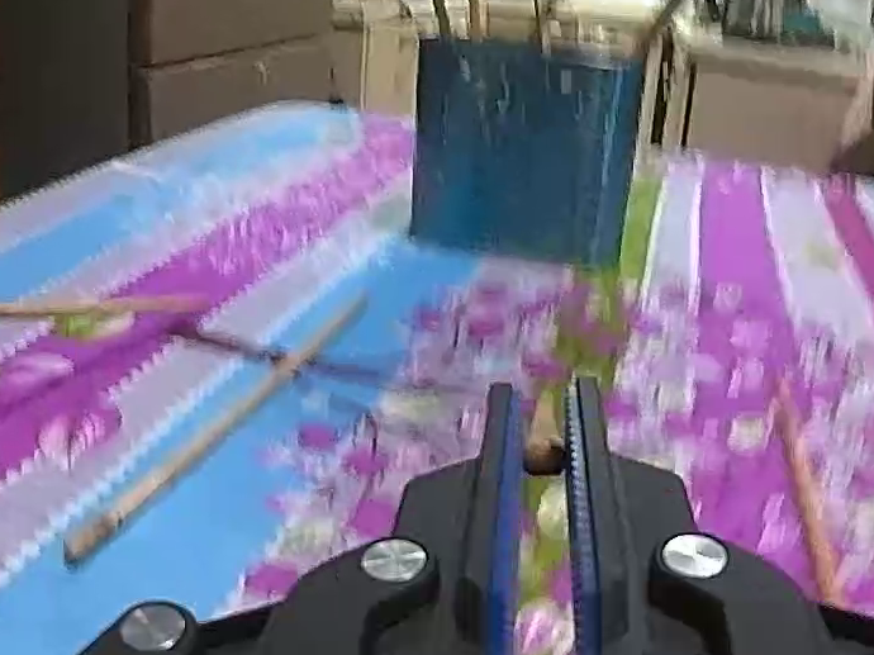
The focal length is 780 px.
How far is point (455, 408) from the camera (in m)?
0.34
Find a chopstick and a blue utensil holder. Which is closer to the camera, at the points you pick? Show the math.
Chopstick: at (86, 536), depth ≈ 21.7 cm
Blue utensil holder: at (523, 136), depth ≈ 48.4 cm
Comparison: 21.7 < 48.4
Answer: chopstick
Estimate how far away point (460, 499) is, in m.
0.10
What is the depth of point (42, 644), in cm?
17.6
